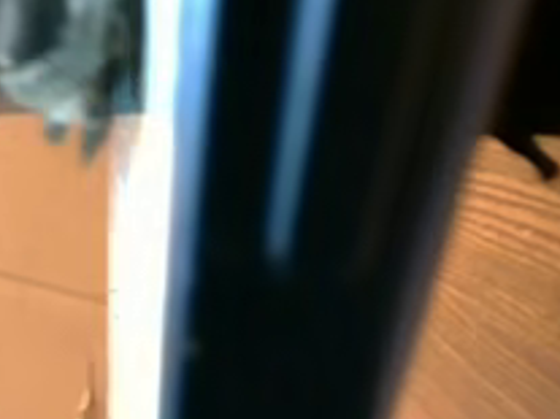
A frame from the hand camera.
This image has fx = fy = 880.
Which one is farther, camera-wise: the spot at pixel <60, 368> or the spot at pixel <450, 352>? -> the spot at pixel <60, 368>
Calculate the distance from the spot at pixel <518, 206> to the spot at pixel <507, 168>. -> 1.1 inches
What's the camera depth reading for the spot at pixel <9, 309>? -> 30.9 inches
